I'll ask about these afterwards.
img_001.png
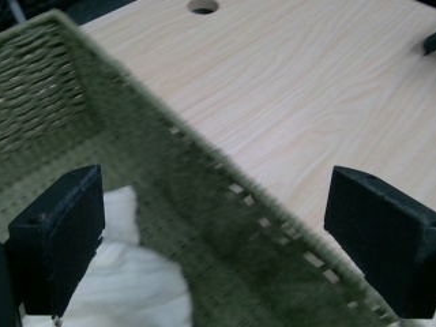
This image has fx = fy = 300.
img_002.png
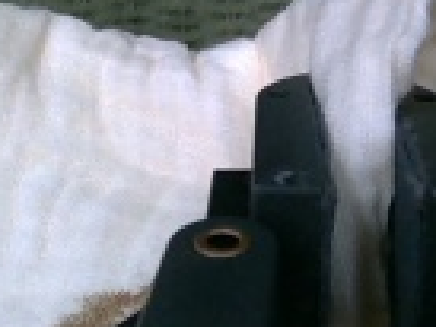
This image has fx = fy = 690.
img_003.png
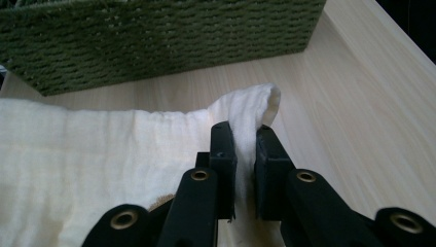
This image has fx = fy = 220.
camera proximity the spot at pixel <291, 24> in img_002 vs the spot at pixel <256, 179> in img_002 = The spot at pixel <256, 179> in img_002
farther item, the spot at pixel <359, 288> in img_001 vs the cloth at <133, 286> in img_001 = The cloth at <133, 286> in img_001
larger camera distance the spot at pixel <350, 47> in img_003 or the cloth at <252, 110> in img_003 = The spot at pixel <350, 47> in img_003
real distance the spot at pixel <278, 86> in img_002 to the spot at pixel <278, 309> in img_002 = 3.4cm
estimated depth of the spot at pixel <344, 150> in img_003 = 25.2cm
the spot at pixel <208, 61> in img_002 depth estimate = 9.9cm
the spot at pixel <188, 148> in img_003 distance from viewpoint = 9.1cm
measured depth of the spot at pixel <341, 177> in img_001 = 9.1cm
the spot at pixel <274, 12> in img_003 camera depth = 25.8cm
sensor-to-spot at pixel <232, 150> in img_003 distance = 7.7cm
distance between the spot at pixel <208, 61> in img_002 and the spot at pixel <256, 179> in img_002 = 3.0cm
